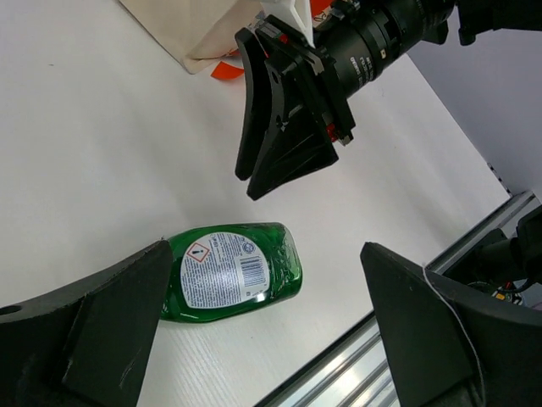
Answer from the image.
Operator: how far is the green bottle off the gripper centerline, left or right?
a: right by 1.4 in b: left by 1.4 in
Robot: b
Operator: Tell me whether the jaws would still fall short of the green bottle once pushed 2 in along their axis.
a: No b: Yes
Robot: b
